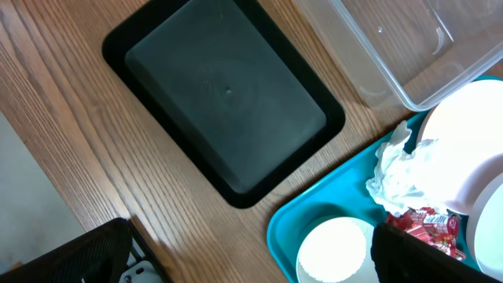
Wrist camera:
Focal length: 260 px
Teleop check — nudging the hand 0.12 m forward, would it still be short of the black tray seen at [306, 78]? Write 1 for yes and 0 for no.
1
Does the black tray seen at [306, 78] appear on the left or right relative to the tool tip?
Hmm, right.
